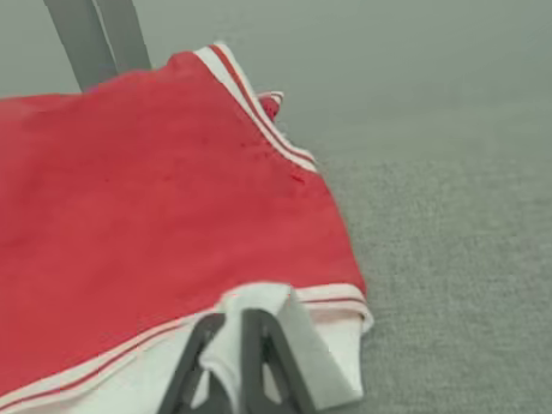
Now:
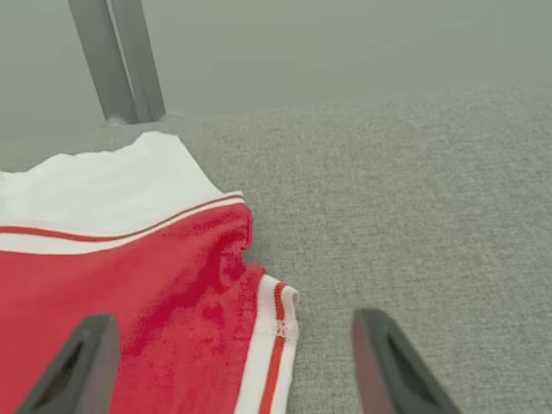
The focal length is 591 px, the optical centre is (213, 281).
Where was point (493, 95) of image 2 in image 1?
out of view
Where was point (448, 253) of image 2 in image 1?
out of view
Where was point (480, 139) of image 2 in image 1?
out of view
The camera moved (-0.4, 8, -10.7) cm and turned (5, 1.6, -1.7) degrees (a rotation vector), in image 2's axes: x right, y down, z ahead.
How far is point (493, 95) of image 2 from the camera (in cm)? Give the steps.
In image 1: out of view, so can't triangulate
Depth by eye ~ 34.1 cm
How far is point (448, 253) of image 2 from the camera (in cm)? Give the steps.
In image 1: out of view, so can't triangulate
Depth by eye ~ 23.5 cm
